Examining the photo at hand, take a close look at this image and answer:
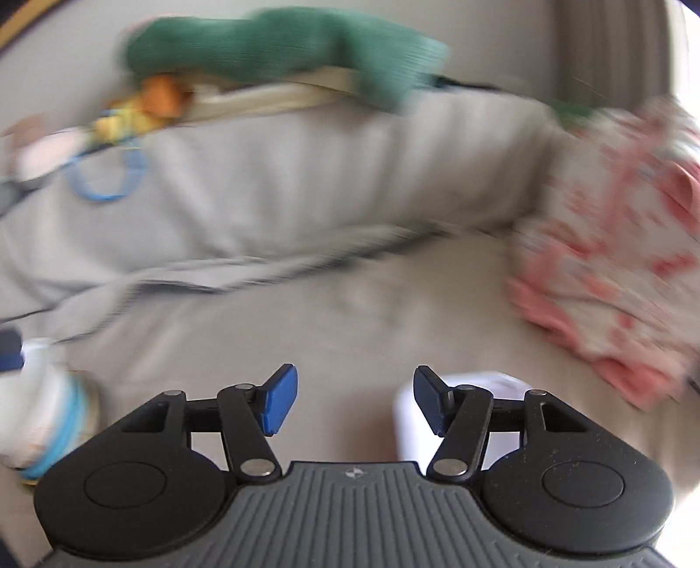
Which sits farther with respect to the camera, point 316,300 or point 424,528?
point 316,300

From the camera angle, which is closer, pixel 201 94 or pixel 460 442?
pixel 460 442

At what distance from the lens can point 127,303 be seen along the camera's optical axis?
44.4 centimetres

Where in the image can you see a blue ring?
[107,175]

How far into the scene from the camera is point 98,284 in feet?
1.616

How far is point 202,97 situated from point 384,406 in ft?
1.639

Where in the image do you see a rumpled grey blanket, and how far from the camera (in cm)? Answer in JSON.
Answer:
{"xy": [285, 184], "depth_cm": 51.4}

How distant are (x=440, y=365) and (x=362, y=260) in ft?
0.713

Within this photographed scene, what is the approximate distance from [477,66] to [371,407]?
0.841 m

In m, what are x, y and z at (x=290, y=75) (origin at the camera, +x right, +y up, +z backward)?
(-0.097, 0.338, -0.414)

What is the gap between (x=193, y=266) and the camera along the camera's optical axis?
0.508 meters

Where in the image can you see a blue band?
(70, 419)

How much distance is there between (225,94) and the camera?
0.405 metres

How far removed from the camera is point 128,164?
43.1cm

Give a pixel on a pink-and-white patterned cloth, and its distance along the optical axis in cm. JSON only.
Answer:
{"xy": [613, 245], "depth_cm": 36.9}

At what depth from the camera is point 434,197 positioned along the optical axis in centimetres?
57.1

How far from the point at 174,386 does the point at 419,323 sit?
301 mm

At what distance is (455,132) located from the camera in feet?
1.704

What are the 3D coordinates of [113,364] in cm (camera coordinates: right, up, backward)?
(-33.3, -9.7, -35.6)

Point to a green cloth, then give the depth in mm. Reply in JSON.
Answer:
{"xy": [285, 48], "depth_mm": 357}

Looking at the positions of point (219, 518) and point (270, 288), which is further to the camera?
point (270, 288)

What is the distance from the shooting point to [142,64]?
1.141 feet
